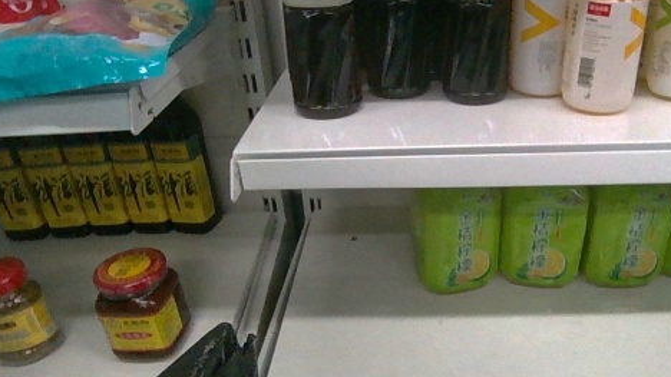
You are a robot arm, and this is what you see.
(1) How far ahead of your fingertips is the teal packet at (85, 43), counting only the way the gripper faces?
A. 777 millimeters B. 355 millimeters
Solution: B
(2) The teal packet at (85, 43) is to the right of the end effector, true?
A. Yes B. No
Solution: B
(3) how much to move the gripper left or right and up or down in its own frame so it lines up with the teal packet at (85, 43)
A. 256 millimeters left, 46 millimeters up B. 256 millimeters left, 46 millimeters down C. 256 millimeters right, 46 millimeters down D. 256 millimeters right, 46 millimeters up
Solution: B
